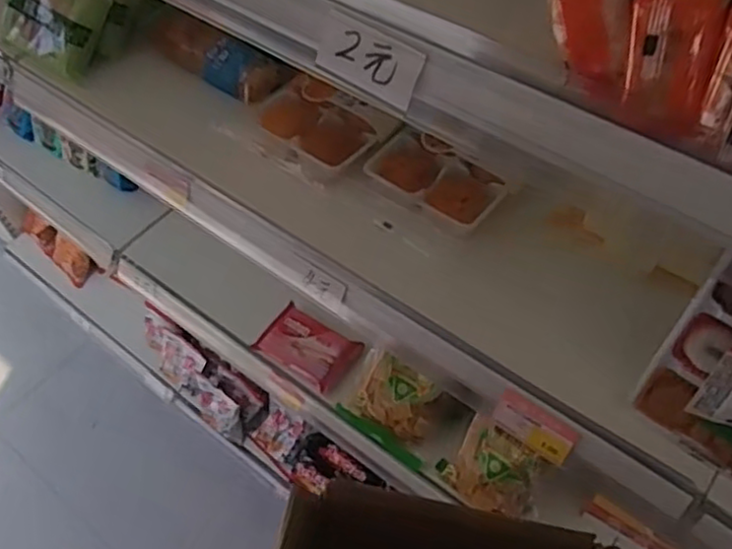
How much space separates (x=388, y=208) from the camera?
0.69 metres

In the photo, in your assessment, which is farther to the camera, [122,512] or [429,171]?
[122,512]

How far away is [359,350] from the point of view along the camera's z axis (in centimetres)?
105.4

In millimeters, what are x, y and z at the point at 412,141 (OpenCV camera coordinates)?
(49, -140, 722)

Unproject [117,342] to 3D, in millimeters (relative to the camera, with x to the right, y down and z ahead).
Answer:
(-644, 176, 1759)

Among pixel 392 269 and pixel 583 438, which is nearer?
pixel 583 438

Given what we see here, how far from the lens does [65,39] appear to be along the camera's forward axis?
2.690ft

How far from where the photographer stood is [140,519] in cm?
166.2

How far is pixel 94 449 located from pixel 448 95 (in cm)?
158.9

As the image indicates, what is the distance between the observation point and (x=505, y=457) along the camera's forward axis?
88.5 cm

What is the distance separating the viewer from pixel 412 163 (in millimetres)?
709

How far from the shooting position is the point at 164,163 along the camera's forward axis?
0.79 metres

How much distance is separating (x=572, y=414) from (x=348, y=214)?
283mm

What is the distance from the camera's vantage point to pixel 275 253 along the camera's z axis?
0.70 m

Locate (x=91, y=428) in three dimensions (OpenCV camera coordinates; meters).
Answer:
(-0.694, 0.388, 1.706)

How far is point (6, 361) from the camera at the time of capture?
5.870 feet

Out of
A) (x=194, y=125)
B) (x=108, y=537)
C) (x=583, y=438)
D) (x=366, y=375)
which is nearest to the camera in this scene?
(x=583, y=438)

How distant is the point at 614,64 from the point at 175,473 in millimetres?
1613

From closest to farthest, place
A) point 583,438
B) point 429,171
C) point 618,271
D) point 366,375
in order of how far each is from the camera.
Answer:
1. point 583,438
2. point 618,271
3. point 429,171
4. point 366,375

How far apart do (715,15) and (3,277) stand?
6.344 ft

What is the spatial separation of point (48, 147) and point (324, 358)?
29.58 inches

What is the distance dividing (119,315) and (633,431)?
4.895 feet
